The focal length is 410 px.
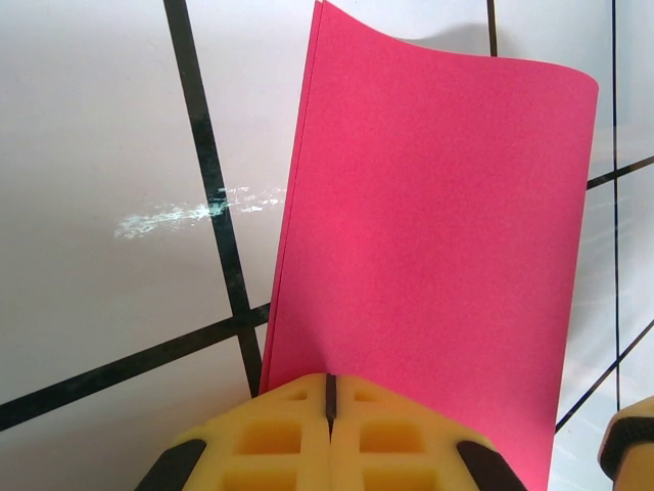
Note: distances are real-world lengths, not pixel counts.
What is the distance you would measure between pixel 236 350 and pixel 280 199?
0.032 metres

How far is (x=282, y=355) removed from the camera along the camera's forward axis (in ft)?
0.288

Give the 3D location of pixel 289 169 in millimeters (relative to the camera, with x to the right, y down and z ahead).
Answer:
(-8, -17, 86)

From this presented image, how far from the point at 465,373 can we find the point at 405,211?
5.5 centimetres

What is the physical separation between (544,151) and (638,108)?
0.434 ft

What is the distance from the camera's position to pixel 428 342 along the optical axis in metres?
0.111

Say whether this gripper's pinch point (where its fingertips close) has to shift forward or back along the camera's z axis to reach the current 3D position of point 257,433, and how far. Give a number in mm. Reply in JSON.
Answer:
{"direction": "back", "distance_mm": 21}

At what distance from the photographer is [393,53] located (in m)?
0.099

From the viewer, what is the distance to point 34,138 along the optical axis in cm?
6.0

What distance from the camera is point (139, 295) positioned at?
0.070 metres

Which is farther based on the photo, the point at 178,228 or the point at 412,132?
the point at 412,132

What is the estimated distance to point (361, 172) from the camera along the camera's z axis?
95 mm

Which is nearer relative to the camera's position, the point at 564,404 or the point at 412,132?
the point at 412,132

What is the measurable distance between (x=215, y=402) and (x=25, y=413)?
31 millimetres

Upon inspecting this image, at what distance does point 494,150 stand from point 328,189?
0.181 feet

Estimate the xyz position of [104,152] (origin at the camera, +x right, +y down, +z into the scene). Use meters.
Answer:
(-0.036, -0.015, 0.065)

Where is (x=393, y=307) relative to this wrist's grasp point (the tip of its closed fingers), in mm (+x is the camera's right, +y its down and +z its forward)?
(16, -19, 10)

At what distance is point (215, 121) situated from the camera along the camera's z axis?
76mm

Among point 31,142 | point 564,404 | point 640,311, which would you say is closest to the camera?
point 31,142

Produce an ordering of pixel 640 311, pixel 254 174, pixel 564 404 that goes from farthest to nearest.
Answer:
1. pixel 640 311
2. pixel 564 404
3. pixel 254 174

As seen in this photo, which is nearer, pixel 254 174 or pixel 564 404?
pixel 254 174

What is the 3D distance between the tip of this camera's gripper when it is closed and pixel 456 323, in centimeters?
4.4

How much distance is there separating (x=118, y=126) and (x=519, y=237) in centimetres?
11.1

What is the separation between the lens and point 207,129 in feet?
0.246

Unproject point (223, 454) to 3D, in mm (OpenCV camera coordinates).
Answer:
(-16, 32, 61)

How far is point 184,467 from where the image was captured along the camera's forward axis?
0.058 meters

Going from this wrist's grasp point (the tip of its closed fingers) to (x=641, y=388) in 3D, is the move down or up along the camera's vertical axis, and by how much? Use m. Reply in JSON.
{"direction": "down", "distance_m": 0.051}
